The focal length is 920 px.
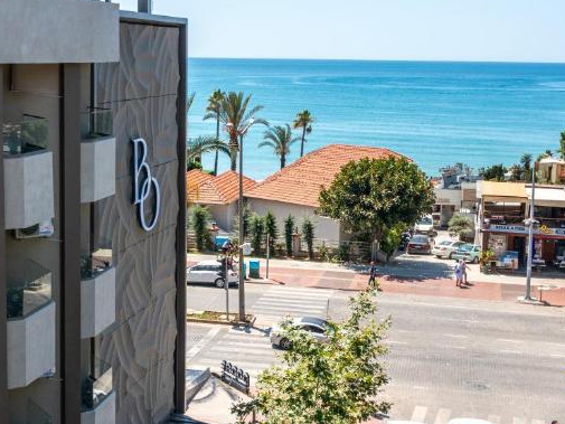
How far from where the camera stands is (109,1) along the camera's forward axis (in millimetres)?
16289

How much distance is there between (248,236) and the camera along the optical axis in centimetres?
4999

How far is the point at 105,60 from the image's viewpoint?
16.3 meters

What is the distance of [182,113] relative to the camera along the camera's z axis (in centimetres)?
2378

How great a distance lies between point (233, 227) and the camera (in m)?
54.1

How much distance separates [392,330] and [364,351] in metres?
20.2

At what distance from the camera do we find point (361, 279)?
45.4 m

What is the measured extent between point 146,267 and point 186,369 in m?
7.26

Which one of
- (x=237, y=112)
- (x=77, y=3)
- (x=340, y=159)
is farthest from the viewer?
(x=237, y=112)

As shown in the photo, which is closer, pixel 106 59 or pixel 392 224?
pixel 106 59

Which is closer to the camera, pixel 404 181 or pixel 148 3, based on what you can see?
pixel 148 3

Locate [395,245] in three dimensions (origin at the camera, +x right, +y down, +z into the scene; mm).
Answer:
(5769, 1709, 47590)

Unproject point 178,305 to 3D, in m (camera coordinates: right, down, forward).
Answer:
(-2.77, 2.49, 24.40)

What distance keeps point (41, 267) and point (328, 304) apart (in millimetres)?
26282

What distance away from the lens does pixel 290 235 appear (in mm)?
50126

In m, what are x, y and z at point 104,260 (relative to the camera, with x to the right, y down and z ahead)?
(-3.51, 0.95, 18.05)

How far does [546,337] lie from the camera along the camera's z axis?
36687 millimetres

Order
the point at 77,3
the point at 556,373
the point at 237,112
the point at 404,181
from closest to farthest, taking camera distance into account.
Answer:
1. the point at 77,3
2. the point at 556,373
3. the point at 404,181
4. the point at 237,112

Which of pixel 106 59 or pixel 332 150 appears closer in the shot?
pixel 106 59

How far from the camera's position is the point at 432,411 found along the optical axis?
94.4 feet

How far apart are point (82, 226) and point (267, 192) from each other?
34811 mm

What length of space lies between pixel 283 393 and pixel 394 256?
36.0 metres

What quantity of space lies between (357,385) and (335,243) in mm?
33053
